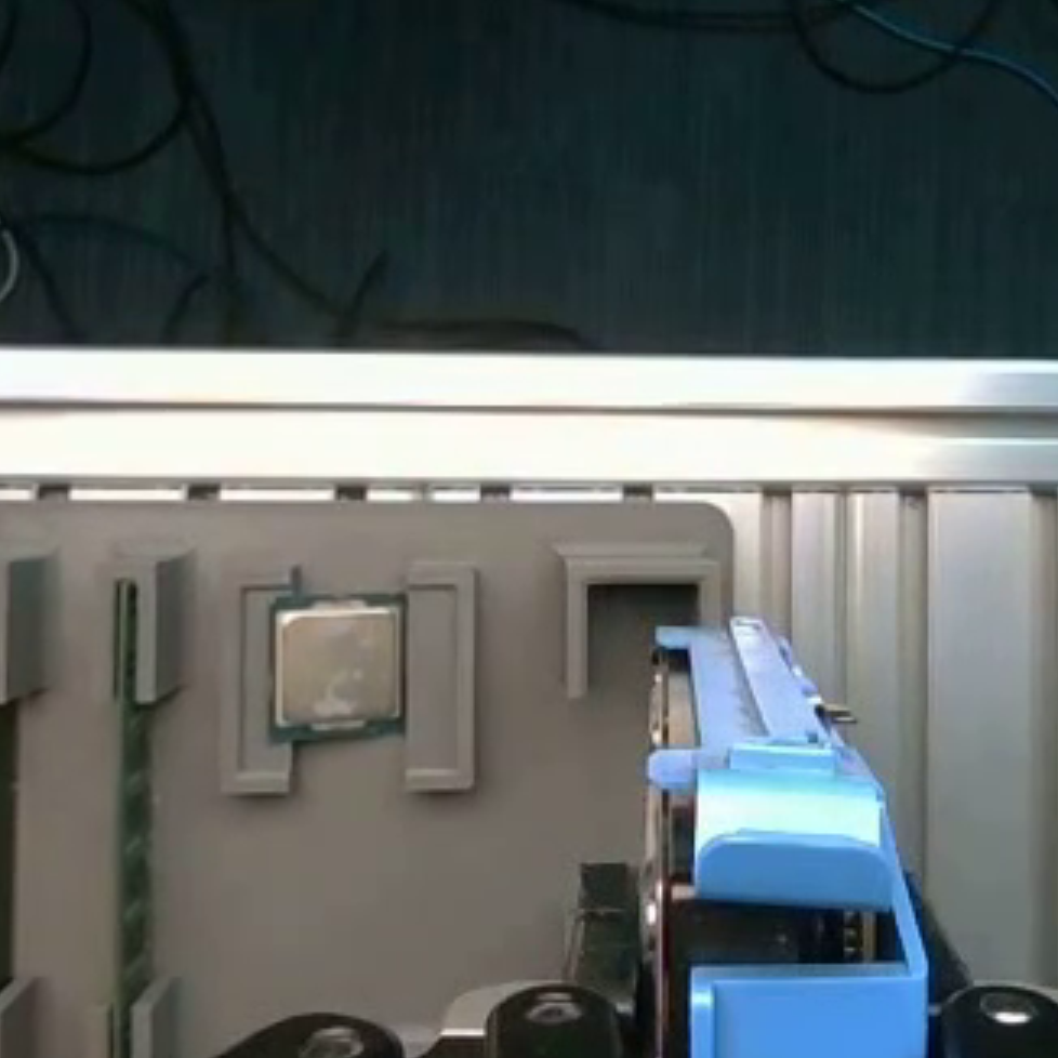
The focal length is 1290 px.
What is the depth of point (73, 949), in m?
0.336
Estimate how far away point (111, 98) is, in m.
1.166
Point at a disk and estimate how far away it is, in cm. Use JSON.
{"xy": [774, 926], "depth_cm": 11.7}
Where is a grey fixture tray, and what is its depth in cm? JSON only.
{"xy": [524, 874], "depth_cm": 34.8}
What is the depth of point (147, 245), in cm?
116.3
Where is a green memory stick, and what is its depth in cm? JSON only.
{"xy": [141, 829], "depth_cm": 33.2}
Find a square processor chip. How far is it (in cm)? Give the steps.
Pixel: (335, 673)
Opposite edges: (337, 602), (337, 731)
Size in the image = 731 - 602 = 129 px
Physical size ≈ 3.4 cm
Distance = focal length * physical size / size in the image = 1290 * 3.4 / 129 = 34.0 cm
